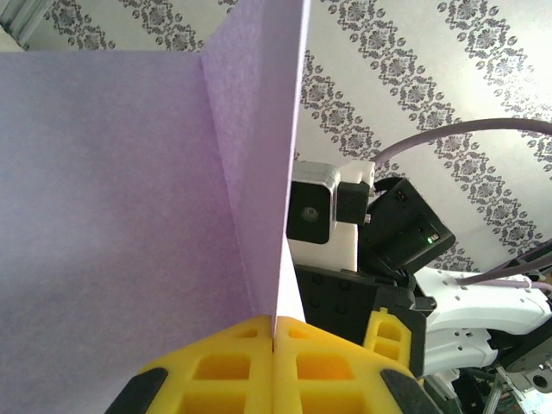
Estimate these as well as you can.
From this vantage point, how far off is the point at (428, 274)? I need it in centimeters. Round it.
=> The camera is 35 cm from the point at (428, 274).
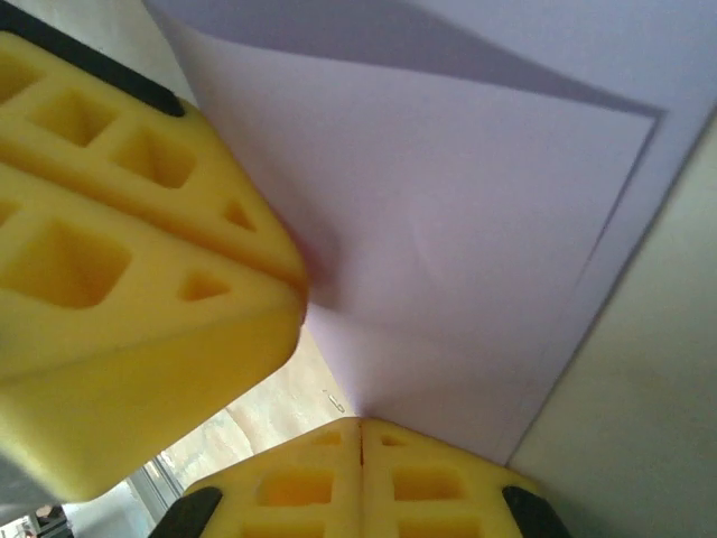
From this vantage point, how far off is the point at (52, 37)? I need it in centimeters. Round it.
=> The camera is 7 cm from the point at (52, 37).
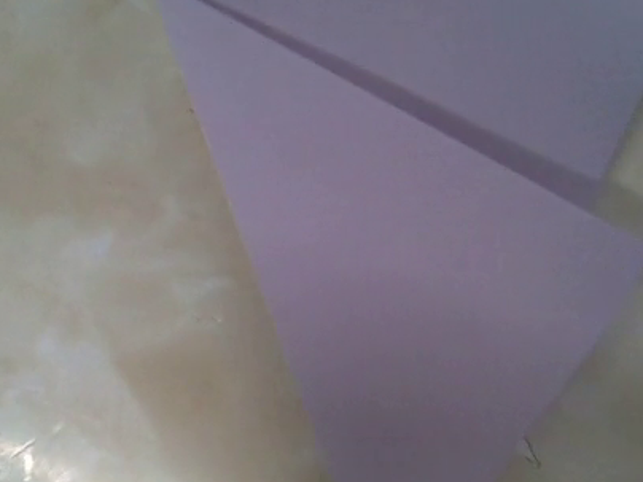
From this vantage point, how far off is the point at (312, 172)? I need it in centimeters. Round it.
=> The camera is 15 cm from the point at (312, 172).
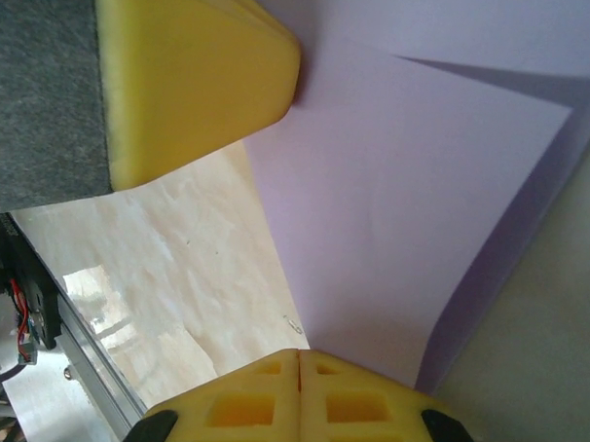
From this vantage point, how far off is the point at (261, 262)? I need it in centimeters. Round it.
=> The camera is 11 cm from the point at (261, 262).
